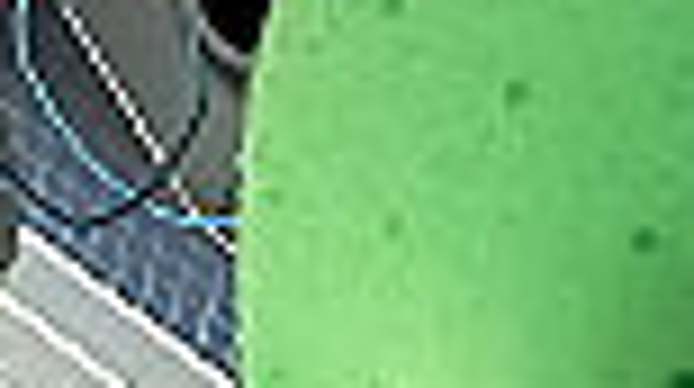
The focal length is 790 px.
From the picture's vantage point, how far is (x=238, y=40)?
441 millimetres

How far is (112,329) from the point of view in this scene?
1158 mm

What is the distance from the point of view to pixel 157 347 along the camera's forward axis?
1.155m

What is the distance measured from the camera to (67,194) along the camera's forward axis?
1.034 metres

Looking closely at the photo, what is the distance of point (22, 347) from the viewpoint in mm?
1119

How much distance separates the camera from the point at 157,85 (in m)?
0.516
